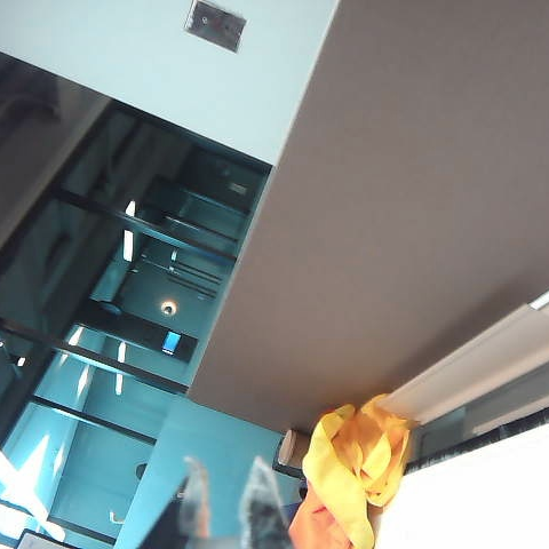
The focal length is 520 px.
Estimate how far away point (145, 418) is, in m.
4.959
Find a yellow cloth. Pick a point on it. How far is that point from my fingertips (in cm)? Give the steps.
Where the fingertips would meet: at (229, 475), depth ≈ 9.6 cm
Yellow cloth: at (353, 466), depth ≈ 83.6 cm
Ahead = object depth − fingertip depth = 83.6 − 9.6 = 74.0 cm
Right of the fingertips ≈ 13.1 cm
Down from the fingertips ≈ 27.3 cm
Total distance = √(ahead² + right² + down²) = √(74.0² + 13.1² + 27.3²) = 80.0 cm
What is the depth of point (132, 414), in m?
4.977
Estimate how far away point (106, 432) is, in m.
4.889
